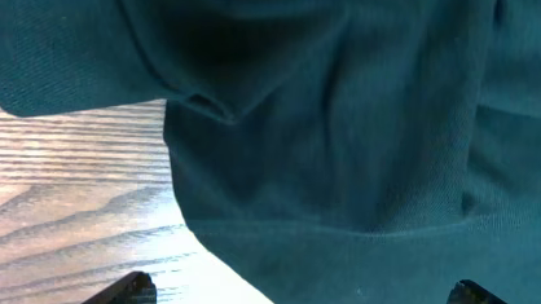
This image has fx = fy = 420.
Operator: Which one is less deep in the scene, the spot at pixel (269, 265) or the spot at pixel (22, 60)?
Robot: the spot at pixel (22, 60)
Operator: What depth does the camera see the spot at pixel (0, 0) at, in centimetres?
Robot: approx. 13.9 centimeters
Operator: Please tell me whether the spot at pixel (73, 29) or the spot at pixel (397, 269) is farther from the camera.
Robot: the spot at pixel (397, 269)
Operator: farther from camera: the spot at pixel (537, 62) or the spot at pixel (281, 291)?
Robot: the spot at pixel (281, 291)
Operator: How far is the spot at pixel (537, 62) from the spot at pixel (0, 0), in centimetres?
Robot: approx. 18.1 centimeters
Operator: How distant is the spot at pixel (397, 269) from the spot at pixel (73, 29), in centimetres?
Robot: approx. 15.4 centimeters
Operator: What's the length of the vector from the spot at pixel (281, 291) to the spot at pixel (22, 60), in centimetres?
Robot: approx. 13.6 centimeters
